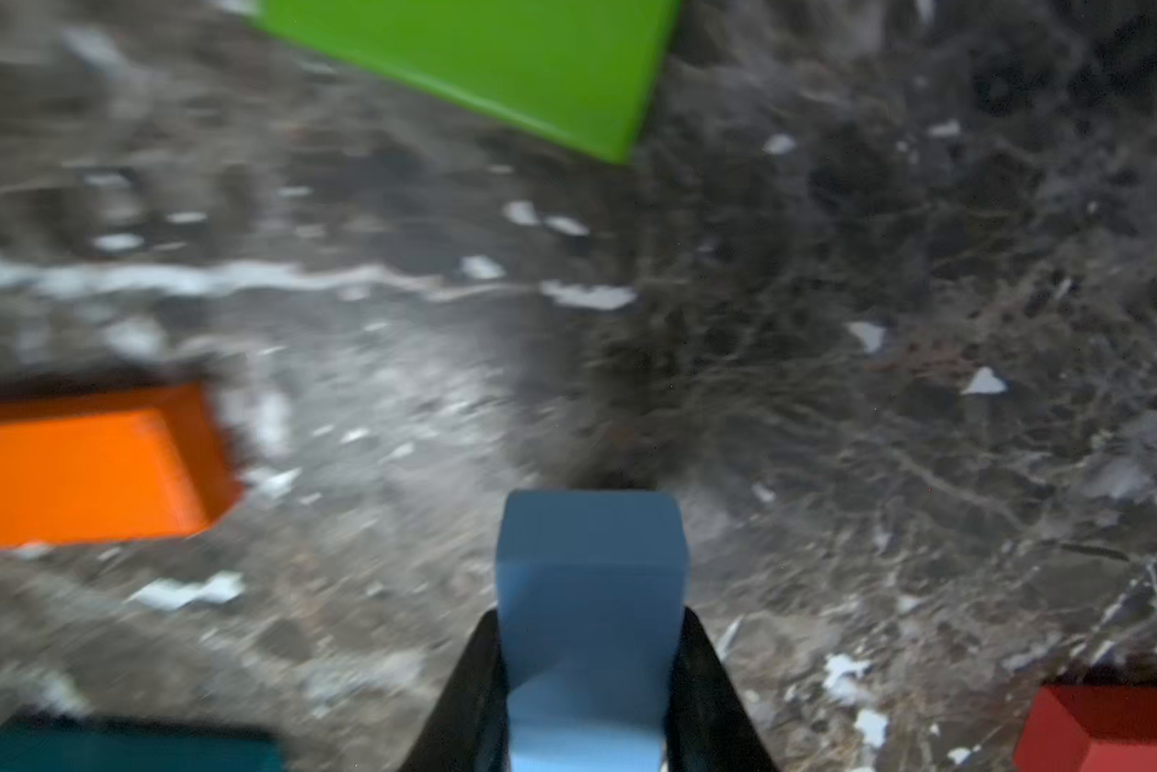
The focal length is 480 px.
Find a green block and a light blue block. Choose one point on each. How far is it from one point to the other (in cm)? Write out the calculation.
Green block: pixel (514, 11), depth ≈ 6.9 cm
Light blue block: pixel (591, 549), depth ≈ 7.3 cm
Gap across the image ≈ 7.4 cm
Depth gap = 7.3 - 6.9 = 0.4 cm
Straight-line distance = √(gap across the image² + depth gap²) = √(7.4² + 0.4²) = 7.4 cm
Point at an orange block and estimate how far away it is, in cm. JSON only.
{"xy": [109, 465], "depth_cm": 10.1}
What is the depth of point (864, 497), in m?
0.110
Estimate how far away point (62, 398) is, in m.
0.112
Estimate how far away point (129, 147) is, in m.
0.093
